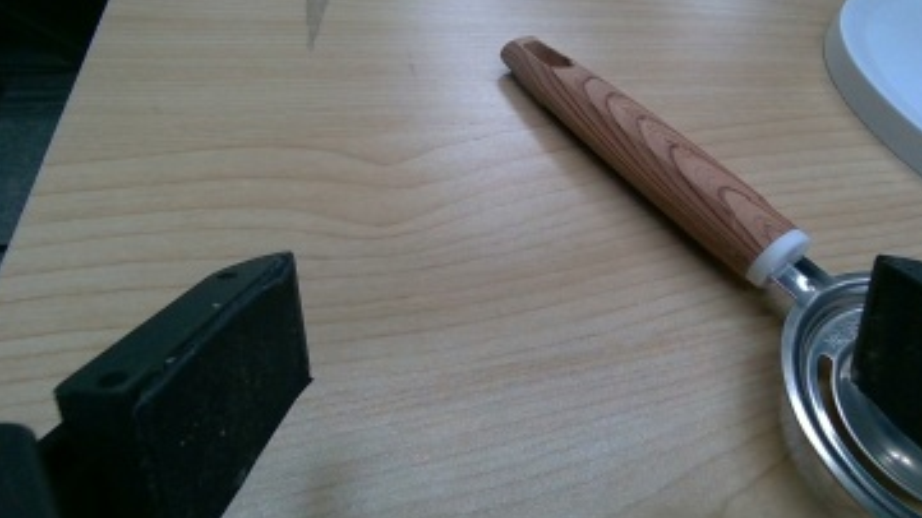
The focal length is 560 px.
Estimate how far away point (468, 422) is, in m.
0.118
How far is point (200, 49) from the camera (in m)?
0.191
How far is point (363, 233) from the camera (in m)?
0.148
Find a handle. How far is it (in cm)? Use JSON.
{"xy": [713, 205], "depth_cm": 14.5}
